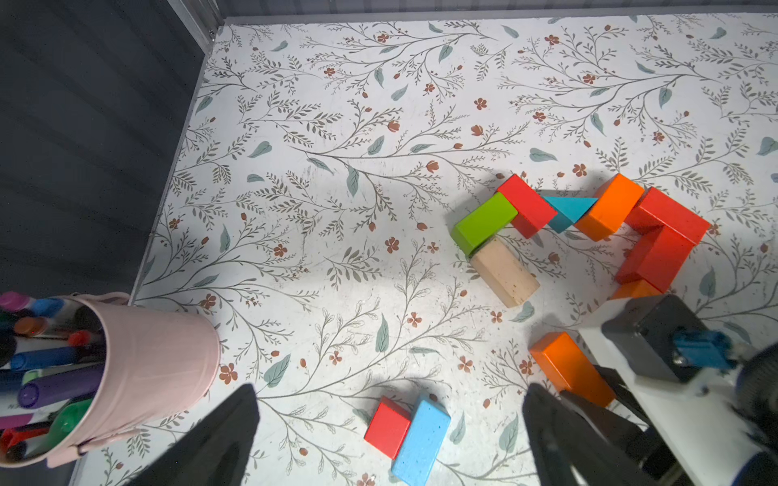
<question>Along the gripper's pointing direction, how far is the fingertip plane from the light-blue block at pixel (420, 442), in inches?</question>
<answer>2.7 in from the fingertips.</answer>
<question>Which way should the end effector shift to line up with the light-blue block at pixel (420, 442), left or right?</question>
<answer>Pretty sure it's right.</answer>
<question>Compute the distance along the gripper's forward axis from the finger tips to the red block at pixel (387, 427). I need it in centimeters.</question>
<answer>Close to 7.6 cm.</answer>
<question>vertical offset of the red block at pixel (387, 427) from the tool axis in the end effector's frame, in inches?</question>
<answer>The gripper should go 5.7 in down.</answer>
